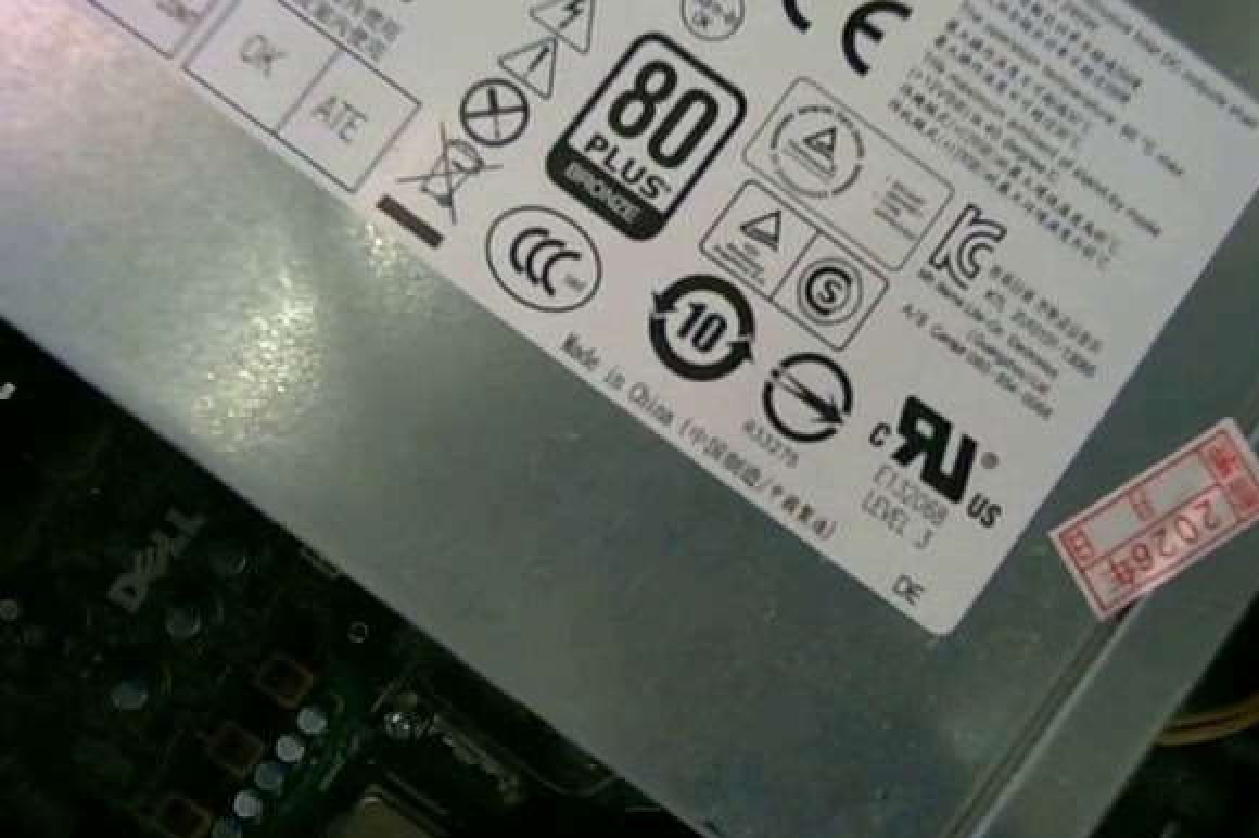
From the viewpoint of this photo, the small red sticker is 0.06 m away.
